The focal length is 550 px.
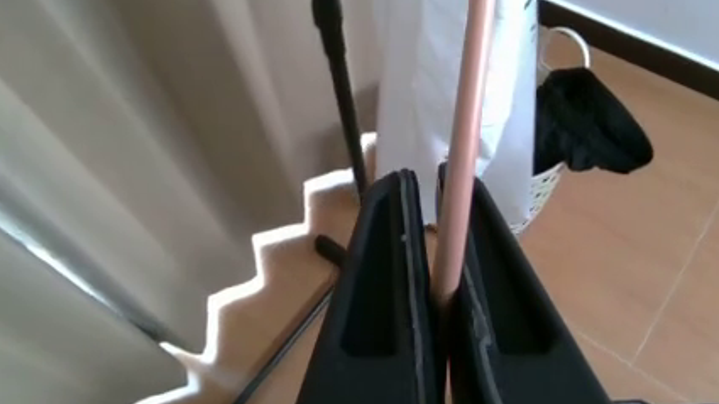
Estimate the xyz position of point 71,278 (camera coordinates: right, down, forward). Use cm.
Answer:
(-44.1, 11.6, 85.6)

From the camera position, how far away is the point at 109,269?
0.892 m

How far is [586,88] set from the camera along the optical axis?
1060 millimetres

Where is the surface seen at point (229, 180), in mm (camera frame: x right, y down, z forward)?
(-243, -43, 1042)

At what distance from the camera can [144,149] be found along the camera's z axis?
846mm

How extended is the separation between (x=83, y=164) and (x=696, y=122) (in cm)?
141.7

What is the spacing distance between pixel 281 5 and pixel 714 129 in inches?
45.57

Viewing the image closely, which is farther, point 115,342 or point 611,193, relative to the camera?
point 611,193

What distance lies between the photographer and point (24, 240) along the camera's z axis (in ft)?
2.477

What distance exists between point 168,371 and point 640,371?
0.976 metres

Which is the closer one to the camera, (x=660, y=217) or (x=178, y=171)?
(x=178, y=171)

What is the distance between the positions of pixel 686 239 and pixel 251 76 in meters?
1.023

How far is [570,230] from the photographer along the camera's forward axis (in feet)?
4.208

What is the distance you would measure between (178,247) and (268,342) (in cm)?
32.8

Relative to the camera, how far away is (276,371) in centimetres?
118.9

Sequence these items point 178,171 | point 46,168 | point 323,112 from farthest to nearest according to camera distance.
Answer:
point 323,112
point 178,171
point 46,168

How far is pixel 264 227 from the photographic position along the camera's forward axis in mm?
1223

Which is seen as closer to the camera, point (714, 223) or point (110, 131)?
point (110, 131)

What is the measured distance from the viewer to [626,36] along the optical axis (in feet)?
4.800

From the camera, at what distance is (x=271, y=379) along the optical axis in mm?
1182

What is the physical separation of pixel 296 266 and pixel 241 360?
250mm

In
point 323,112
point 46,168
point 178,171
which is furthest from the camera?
point 323,112

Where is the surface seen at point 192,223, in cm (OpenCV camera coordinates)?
(-30.8, 3.9, 102.6)
